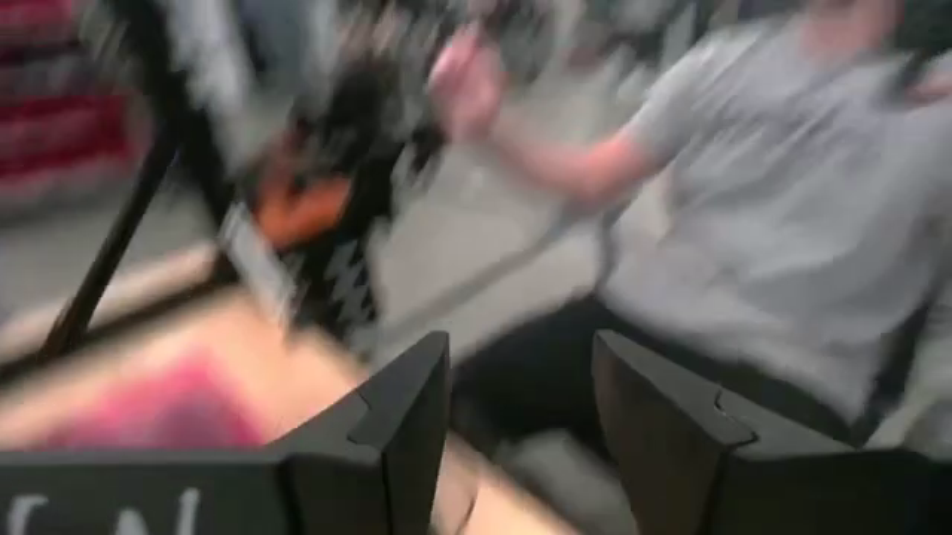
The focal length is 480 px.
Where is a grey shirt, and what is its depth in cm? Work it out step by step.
Position in the image: (784, 275)
Opposite edges: (712, 354), (843, 64)
Size in pixels = sqrt((843 - 712)**2 + (354 - 64)**2) = 318 px
Physical size ~ 34.4 cm
Distance = focal length * physical size / size in pixels = 480 * 34.4 / 318 = 51.9 cm
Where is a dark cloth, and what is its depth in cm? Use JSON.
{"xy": [524, 388], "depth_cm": 60.1}
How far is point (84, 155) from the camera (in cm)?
287.1
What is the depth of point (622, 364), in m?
0.09
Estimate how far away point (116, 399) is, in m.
0.58
